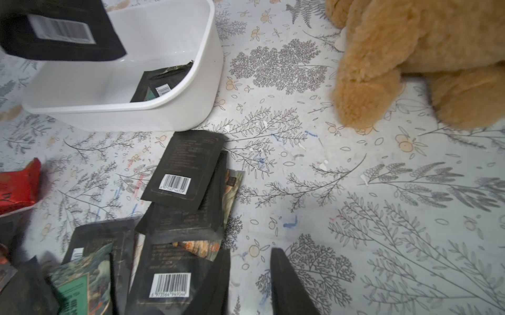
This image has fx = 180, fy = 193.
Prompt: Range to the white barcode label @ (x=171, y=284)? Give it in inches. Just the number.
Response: 6.0

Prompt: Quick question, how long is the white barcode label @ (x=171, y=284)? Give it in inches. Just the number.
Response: 1.4

